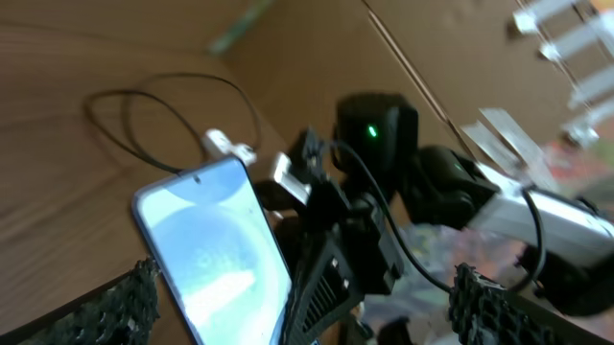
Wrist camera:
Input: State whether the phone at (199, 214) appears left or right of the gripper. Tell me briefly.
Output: My answer: left.
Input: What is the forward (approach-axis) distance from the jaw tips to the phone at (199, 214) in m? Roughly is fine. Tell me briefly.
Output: Approx. 0.06 m.
